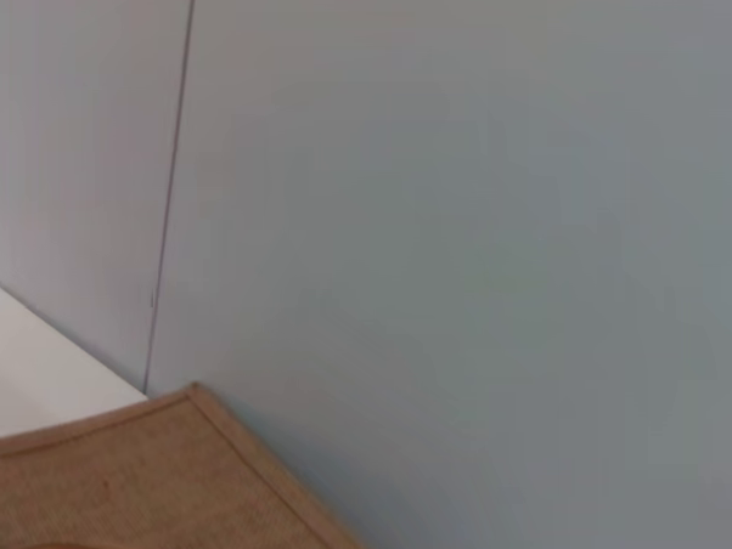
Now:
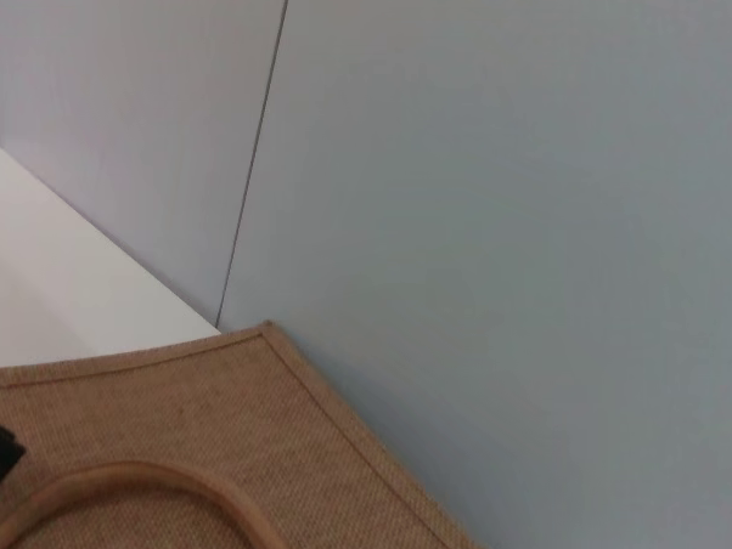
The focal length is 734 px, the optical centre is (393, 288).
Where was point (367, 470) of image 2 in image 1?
[300, 526]
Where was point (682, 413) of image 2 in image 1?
[593, 441]
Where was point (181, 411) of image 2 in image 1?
[106, 484]
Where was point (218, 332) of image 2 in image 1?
[144, 397]
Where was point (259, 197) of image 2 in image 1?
[176, 259]
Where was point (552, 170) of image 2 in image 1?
[452, 218]
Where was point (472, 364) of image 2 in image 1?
[396, 410]
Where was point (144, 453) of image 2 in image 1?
[67, 532]
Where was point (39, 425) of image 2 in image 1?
out of view
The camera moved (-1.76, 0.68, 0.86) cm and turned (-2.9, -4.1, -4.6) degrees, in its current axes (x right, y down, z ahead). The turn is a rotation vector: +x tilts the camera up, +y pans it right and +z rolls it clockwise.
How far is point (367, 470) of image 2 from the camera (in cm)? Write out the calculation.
Match in image 1: (300, 526)
Lens distortion: small
Without the rotation = (300, 526) rotated by (2.9, 4.1, 4.6) degrees = (337, 478)
Parallax in x = 337 − 367 = -30 px
Pixels from centre = 337 − 393 = -56 px
Depth = (focal length × move right − pixels from centre × move ahead) / parallax = (734 × (-1.76) − (-56) × 0.86) / (-30) = (-1291.84 − (-48.16)) / (-30) = -1243.68 / (-30) = 41.5 cm
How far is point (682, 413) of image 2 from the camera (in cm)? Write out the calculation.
Match in image 1: (593, 441)
Lens distortion: small
Without the rotation = (593, 441) rotated by (2.9, 4.1, 4.6) degrees = (637, 423)
Parallax in x = 637 − 682 = -45 px
Pixels from centre = 637 − 393 = 244 px
Depth = (focal length × move right − pixels from centre × move ahead) / parallax = (734 × (-1.76) − 244 × 0.86) / (-45) = (-1291.84 − 209.84) / (-45) = -1501.68 / (-45) = 33.4 cm
